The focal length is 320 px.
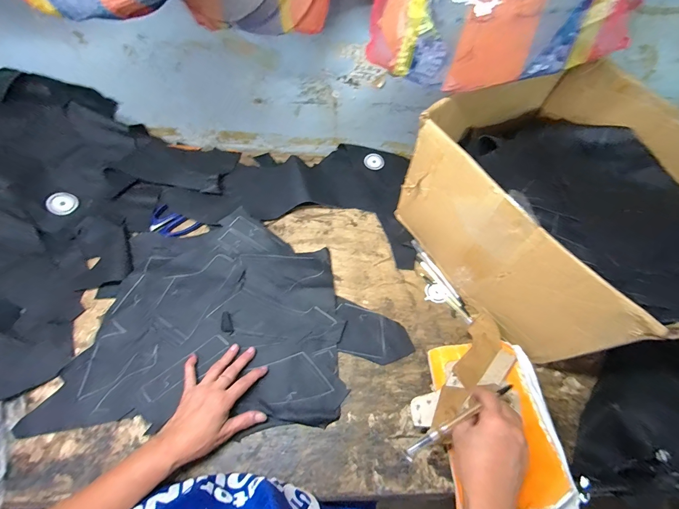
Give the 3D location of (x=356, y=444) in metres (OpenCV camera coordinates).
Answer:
(0.023, 0.261, 0.433)

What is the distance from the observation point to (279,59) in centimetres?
55.4

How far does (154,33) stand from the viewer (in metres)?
0.519

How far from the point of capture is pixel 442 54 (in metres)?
0.374

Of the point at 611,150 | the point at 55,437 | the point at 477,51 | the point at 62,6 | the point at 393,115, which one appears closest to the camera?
the point at 62,6

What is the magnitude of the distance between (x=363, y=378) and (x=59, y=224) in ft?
1.950

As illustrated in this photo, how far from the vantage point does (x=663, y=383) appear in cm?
43.6

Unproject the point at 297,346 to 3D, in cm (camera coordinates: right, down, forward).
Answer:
(-6.5, 14.2, 48.9)

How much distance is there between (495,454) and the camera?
322 mm

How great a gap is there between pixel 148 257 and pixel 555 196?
25.69 inches

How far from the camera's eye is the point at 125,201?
60.6 cm

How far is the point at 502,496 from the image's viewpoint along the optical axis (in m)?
0.311

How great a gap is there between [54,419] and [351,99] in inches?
27.05

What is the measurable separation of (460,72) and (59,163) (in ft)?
2.308

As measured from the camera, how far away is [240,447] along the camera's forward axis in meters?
0.421

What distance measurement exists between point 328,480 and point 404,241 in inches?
15.54

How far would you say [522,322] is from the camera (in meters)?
0.456

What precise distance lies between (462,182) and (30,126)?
0.772m

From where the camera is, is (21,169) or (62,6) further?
(21,169)

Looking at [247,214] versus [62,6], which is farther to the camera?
[247,214]

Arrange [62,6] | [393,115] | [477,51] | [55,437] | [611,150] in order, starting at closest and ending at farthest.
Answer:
[62,6], [477,51], [55,437], [611,150], [393,115]

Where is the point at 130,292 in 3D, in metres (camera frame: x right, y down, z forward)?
(-0.334, 0.061, 0.506)
